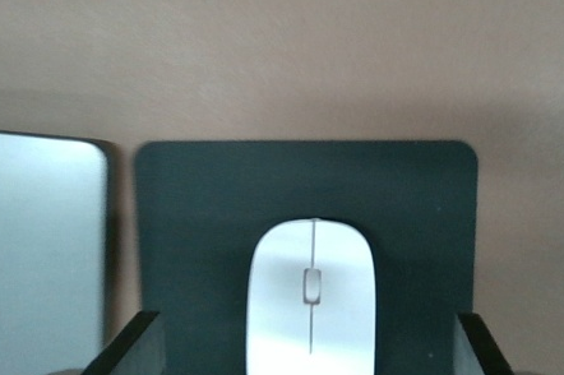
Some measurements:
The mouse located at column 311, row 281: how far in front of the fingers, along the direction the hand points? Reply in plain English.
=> The approach depth from the fingertips to the mouse located at column 311, row 281 is about 2.4in.
